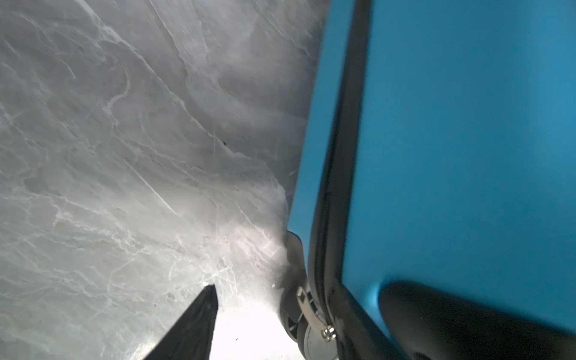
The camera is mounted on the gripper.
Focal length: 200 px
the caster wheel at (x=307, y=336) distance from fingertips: 127 millimetres
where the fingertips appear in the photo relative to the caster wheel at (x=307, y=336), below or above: above
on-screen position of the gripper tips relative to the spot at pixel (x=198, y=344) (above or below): above
